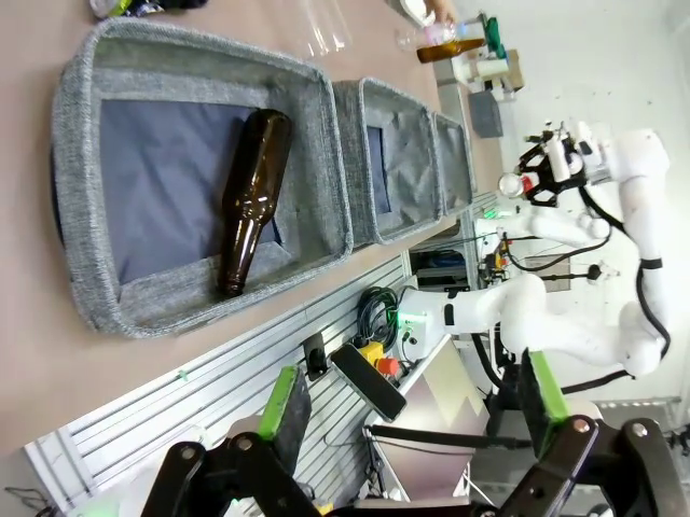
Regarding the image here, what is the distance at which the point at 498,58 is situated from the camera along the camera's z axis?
5.885 ft

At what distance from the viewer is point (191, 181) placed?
347mm

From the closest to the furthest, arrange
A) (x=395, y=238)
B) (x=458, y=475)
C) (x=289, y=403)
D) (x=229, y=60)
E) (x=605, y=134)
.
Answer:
1. (x=289, y=403)
2. (x=229, y=60)
3. (x=395, y=238)
4. (x=458, y=475)
5. (x=605, y=134)

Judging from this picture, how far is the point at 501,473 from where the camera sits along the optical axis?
272.6 cm

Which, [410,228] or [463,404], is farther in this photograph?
[463,404]

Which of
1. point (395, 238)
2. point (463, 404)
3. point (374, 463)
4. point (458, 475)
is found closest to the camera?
point (395, 238)

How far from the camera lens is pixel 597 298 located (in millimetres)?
2910

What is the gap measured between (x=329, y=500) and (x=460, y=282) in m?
1.697

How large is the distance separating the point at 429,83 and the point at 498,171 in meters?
1.606

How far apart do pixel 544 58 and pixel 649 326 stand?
9.805 feet

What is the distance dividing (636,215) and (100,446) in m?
0.930

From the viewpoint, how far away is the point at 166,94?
12.33 inches

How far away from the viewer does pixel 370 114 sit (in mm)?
644

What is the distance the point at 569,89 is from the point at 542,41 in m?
0.485

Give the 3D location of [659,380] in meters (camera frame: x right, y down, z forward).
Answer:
(3.095, 1.149, 2.838)

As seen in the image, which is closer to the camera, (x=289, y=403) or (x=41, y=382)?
(x=289, y=403)

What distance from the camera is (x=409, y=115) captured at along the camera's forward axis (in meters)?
0.688

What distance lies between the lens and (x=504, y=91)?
96.14 inches

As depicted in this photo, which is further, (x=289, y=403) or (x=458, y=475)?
(x=458, y=475)

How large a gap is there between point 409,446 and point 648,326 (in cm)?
63.7

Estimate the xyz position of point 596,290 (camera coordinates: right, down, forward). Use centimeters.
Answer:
(217.2, 22.4, 289.6)

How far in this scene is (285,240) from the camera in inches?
17.87

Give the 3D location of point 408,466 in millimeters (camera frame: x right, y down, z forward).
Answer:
(157, 508, 882)
